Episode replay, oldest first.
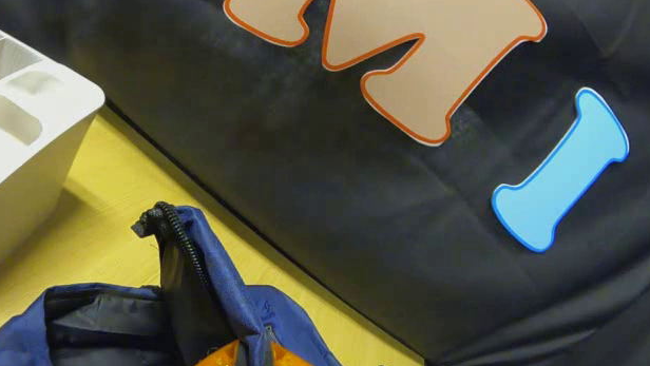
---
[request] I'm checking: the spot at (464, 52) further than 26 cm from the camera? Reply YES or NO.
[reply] YES
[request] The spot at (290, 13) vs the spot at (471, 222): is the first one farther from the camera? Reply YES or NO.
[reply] NO
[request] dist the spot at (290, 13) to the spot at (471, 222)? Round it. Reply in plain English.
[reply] Best guess: 43 cm.
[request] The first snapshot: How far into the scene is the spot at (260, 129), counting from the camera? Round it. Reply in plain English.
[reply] 49 cm, roughly.
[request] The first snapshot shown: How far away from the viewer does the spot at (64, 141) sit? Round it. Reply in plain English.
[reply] About 26 cm.
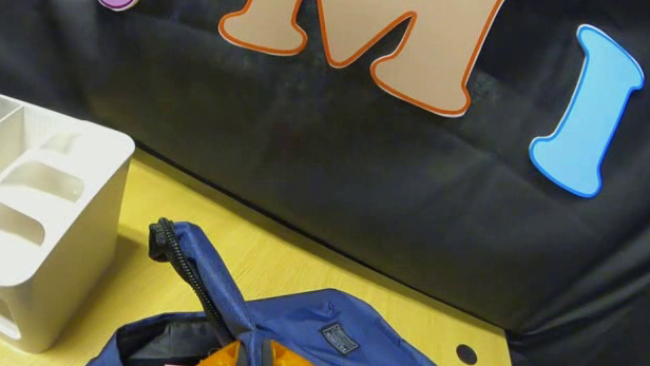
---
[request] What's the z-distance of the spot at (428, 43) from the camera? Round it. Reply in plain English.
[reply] The depth is 39 cm.
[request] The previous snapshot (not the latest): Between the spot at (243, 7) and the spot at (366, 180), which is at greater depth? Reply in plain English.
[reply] The more distant is the spot at (366, 180).
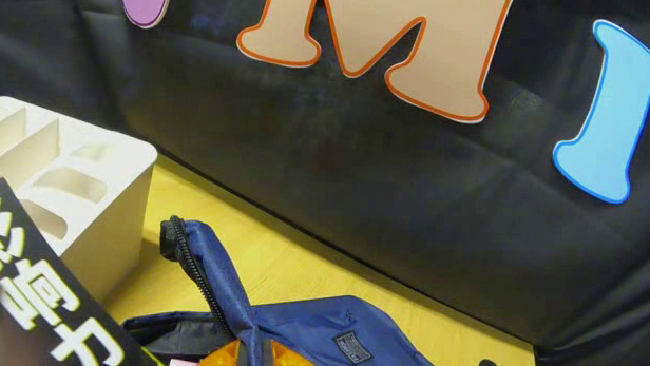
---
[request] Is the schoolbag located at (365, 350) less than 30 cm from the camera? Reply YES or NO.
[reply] NO
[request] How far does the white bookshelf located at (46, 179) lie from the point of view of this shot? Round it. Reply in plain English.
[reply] It's about 28 cm away.
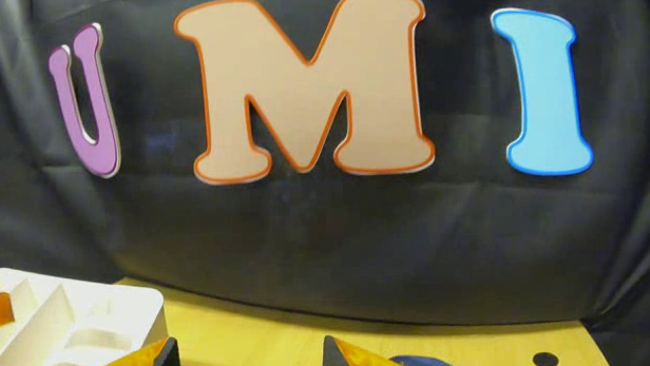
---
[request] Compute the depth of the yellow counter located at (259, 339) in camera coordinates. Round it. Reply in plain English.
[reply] I'd estimate 56 cm.
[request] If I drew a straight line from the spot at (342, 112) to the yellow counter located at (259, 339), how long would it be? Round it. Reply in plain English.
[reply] I get 47 cm.
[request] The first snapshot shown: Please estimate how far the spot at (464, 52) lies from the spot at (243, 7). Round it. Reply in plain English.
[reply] Around 30 cm.
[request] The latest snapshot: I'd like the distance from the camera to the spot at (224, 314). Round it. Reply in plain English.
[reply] Roughly 62 cm.
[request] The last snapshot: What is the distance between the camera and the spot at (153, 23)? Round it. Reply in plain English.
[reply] Close to 43 cm.
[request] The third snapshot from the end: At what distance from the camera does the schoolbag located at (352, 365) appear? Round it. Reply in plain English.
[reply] About 35 cm from the camera.
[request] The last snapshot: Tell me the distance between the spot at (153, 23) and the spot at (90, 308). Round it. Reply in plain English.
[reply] approx 50 cm
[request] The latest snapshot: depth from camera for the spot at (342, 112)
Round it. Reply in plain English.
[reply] The camera is 46 cm from the spot at (342, 112).
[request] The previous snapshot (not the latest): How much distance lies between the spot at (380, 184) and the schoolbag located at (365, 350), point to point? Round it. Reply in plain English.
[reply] Roughly 28 cm in a straight line.
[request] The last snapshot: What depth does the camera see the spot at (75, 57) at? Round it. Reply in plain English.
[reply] It's about 44 cm away.
